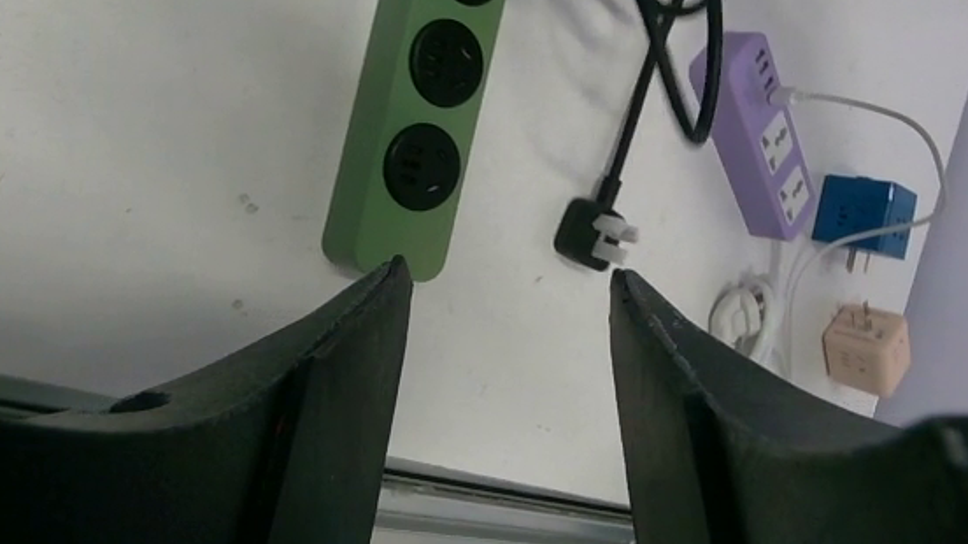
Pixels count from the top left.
> If the purple power strip were knocked directly away from the plug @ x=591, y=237, would it slide toward the right or left edge of the picture?
right
> Would a gripper entering from the left border of the photo reach the purple power strip sooner than one entering from the right border?
no
> If you cropped rows off the top of the photo one at a time, which of the purple power strip or the plug would disappear first?
the purple power strip
